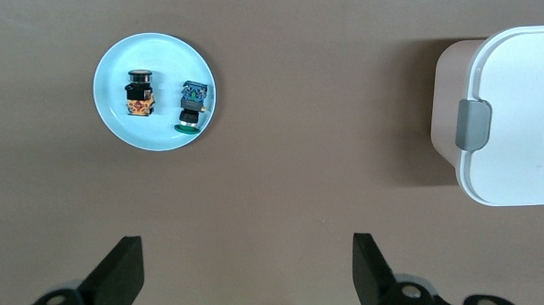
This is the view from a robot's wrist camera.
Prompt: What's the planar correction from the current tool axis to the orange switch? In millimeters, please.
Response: left: 189; up: 47

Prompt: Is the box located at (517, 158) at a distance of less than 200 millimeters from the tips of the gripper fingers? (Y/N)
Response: N

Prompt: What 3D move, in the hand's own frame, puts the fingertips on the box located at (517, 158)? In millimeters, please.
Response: right: 323; down: 29; forward: 285

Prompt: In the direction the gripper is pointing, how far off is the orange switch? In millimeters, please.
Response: 372

